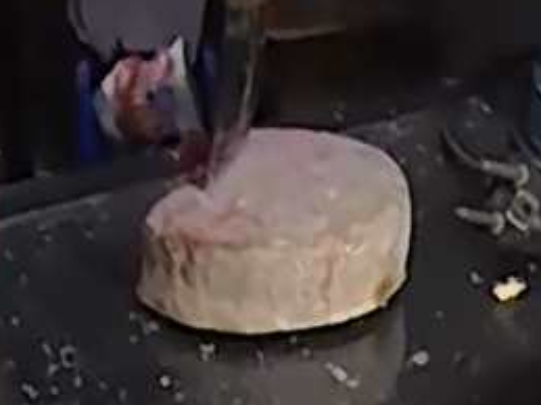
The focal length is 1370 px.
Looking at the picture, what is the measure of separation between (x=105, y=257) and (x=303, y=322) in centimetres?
8.8

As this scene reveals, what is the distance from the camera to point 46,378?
1.433 feet

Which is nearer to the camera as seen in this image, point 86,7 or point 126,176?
point 126,176

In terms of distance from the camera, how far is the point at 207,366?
0.441 metres

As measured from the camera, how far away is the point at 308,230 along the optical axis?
0.439 metres

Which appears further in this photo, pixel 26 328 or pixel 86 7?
pixel 86 7

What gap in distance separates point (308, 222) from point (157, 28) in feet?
1.796

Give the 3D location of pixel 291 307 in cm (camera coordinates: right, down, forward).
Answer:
(0.7, 3.5, 44.8)

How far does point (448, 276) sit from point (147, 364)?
0.380 feet

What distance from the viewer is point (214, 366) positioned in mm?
440

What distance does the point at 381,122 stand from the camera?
0.625m

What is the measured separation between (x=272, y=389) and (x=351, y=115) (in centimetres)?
20.9

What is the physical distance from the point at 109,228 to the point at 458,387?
0.530 feet

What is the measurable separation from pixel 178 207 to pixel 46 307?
5.9 cm

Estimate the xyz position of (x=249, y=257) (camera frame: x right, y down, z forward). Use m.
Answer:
(-0.007, 0.018, 0.441)

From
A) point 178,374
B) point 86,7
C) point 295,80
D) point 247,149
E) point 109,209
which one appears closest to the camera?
point 178,374

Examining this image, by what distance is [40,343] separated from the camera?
44.9 cm

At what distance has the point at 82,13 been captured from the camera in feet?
2.967

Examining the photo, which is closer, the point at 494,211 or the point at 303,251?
the point at 303,251

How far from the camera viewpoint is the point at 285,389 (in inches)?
17.65

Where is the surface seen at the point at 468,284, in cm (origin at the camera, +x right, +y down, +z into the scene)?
(7.0, 2.9, 48.4)

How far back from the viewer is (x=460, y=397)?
42.0 cm

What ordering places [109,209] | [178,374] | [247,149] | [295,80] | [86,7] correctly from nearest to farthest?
[178,374]
[247,149]
[109,209]
[86,7]
[295,80]
